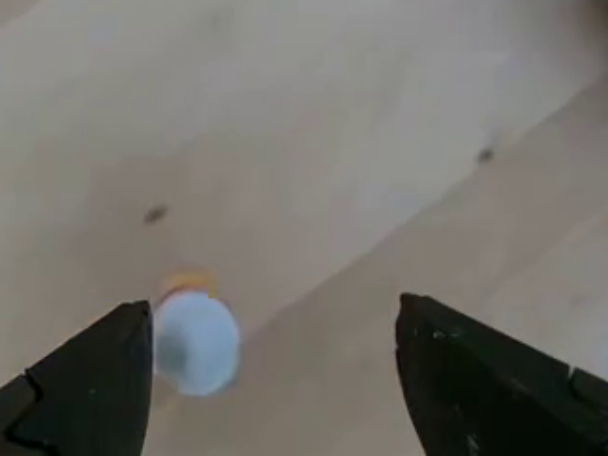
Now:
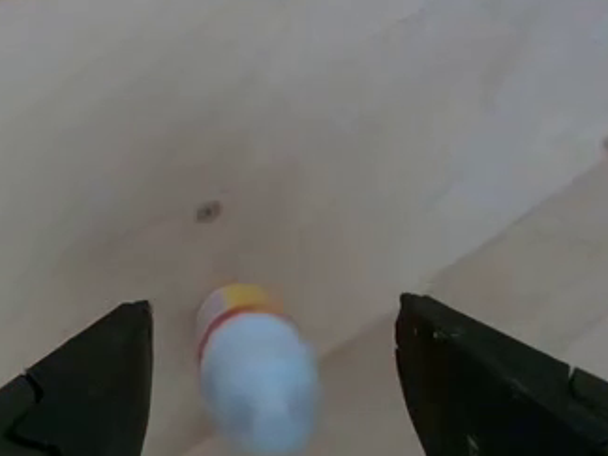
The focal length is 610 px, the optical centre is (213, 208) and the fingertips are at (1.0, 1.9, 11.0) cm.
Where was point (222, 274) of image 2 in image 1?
[169, 265]
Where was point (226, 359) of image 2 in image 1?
[168, 327]
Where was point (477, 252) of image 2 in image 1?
[380, 246]
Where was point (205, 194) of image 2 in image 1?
[154, 200]
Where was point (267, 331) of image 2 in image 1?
[202, 304]
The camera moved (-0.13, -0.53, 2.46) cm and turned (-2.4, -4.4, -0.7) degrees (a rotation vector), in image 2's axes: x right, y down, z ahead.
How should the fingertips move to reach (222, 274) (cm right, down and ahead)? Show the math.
Match in image 1: (169, 265)
Lens distortion: small
Without the rotation = (169, 265) rotated by (2.4, 4.4, 0.7) degrees = (215, 239)
Parallax in y = 239 − 274 = -35 px
Pixels from centre = 239 − 208 = 31 px
Depth = (focal length × move down − pixels from centre × move ahead) ÷ parallax = (610 × (-0.53) − 31 × 2.46) ÷ (-35) = (-323.3 − 76.26) ÷ (-35) = -399.56 ÷ (-35) = 11.4 cm
Right of the camera = (x − centre x) × depth ÷ focal length = (222 − 213) × 11.4 ÷ 610 = 0.2 cm
Down from the camera = (y − centre y) × depth ÷ focal length = (274 − 208) × 11.4 ÷ 610 = 1.2 cm
From the fingertips = (right, down, depth) − fingertips = (0.2, 1.2, 11.4) − (1.0, 1.9, 11.0) = (-0.8, -0.7, 0.4) cm
Between the fingers? maybe
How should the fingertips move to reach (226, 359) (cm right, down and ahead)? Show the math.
Match in image 1: (168, 327)
Lens distortion: small
Without the rotation = (168, 327) rotated by (2.4, 4.4, 0.7) degrees = (214, 300)
Parallax in y = 300 − 359 = -59 px
Pixels from centre = 300 − 208 = 92 px
Depth = (focal length × move down − pixels from centre × move ahead) ÷ parallax = (610 × (-0.53) − 92 × 2.46) ÷ (-59) = (-323.3 − 226.32) ÷ (-59) = -549.62 ÷ (-59) = 9.3 cm
Right of the camera = (x − centre x) × depth ÷ focal length = (226 − 213) × 9.3 ÷ 610 = 0.2 cm
Down from the camera = (y − centre y) × depth ÷ focal length = (359 − 208) × 9.3 ÷ 610 = 2.3 cm
From the fingertips = (right, down, depth) − fingertips = (0.2, 2.3, 9.3) − (1.0, 1.9, 11.0) = (-0.8, 0.4, -1.7) cm
Between the fingers? yes
